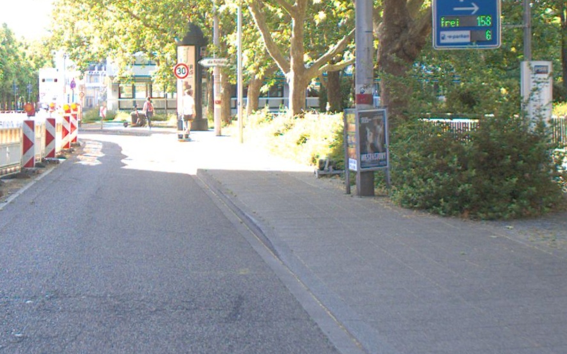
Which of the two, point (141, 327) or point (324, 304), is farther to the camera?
point (324, 304)

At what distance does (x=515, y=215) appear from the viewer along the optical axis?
1331 centimetres

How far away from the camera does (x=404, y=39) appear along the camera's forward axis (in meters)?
19.4

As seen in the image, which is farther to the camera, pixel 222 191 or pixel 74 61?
pixel 74 61

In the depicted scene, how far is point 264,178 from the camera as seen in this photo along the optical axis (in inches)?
797

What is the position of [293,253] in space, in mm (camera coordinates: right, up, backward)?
(91, -743, -10778)

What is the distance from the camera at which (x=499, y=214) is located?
1333 centimetres

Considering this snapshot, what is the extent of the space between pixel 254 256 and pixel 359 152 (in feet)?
17.4

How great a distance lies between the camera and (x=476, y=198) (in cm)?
1325

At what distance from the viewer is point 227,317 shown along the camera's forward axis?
7.75 metres

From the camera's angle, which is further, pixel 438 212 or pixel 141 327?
pixel 438 212

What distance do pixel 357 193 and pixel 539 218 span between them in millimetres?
3526

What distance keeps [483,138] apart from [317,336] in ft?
23.9

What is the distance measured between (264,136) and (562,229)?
1954 cm

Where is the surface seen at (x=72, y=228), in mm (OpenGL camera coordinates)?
(-2667, -634, -13053)

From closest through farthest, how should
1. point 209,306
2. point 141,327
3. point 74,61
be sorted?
point 141,327 < point 209,306 < point 74,61

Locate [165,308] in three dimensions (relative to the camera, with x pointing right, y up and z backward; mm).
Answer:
(-914, -971, -8059)

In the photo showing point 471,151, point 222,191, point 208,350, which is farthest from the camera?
point 222,191

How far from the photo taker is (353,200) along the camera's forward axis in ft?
50.5

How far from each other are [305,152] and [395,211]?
11.1 m

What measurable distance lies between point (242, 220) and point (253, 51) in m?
24.1

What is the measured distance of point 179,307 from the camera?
8131 millimetres

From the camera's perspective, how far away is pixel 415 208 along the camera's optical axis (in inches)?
554
